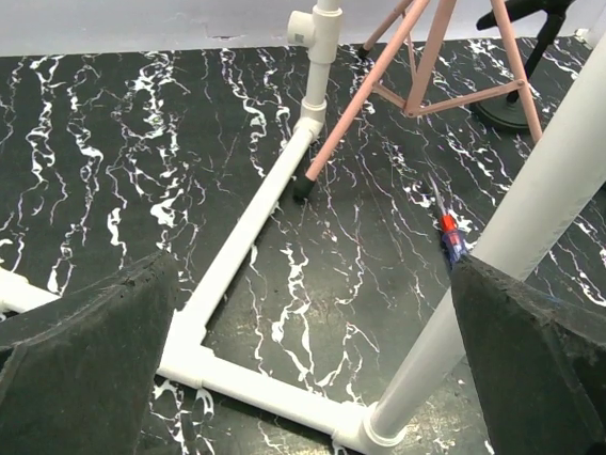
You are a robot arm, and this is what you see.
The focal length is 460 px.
Question: If the tripod leg at (304, 183) had been mistakenly moved to exactly where the screwdriver at (452, 235) is, which way would it need to go back in the image, left or right?
Answer: left

Question: Printed on a clear overhead transparency and flipped over, which side of the screwdriver at (452, 235) would the tripod leg at (304, 183) show up on, left or right?
Answer: right

